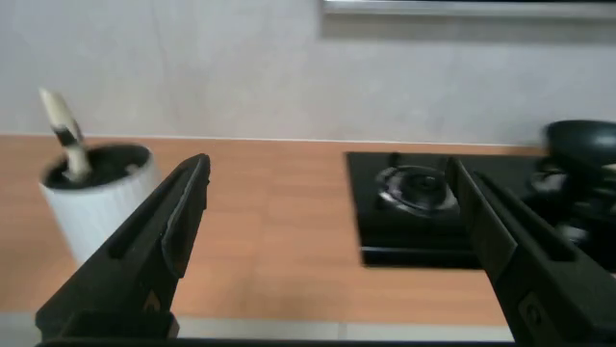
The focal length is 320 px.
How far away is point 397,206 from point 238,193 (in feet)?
1.201

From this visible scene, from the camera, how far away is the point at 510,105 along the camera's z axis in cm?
91.5

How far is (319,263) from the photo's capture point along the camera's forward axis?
0.556 meters

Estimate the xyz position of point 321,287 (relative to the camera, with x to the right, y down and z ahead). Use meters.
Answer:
(0.025, 0.187, 0.513)

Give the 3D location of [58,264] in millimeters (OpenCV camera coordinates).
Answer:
(-434, 159, 542)

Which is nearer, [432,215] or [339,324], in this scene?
[339,324]

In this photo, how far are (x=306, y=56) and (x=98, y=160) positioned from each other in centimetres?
56.9

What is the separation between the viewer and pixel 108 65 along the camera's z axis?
2.829ft

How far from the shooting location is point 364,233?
623 millimetres

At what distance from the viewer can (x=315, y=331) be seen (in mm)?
469

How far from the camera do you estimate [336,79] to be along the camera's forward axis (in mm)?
874

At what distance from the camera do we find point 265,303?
48.7cm

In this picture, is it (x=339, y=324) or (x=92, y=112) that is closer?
(x=339, y=324)

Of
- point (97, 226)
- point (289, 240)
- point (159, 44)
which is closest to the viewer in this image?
point (97, 226)

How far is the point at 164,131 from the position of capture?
0.973 meters

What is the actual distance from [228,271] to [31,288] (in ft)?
1.024

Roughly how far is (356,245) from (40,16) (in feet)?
3.190

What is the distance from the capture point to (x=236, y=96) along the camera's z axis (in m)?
0.904

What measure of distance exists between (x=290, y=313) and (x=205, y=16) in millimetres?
729

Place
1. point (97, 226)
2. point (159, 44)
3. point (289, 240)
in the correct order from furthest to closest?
point (159, 44), point (289, 240), point (97, 226)

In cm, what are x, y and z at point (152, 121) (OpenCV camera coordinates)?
(-47.2, -15.9, 95.5)

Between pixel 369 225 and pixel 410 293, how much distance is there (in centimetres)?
16.8

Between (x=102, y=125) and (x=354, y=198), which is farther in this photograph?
(x=102, y=125)
